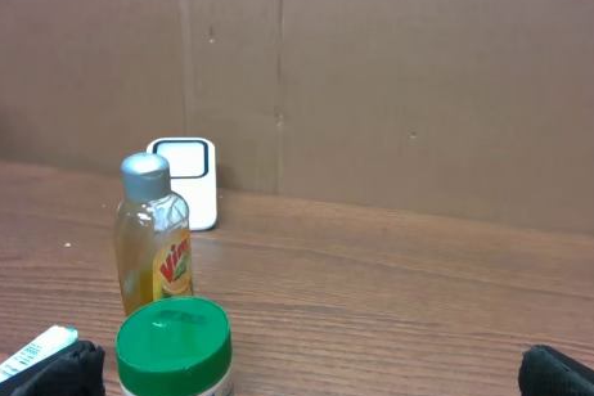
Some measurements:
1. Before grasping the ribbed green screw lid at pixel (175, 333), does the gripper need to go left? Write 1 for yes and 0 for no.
1
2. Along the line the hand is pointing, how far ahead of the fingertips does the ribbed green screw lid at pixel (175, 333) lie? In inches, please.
5 in
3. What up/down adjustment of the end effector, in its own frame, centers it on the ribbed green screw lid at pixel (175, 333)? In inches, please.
down by 4 in
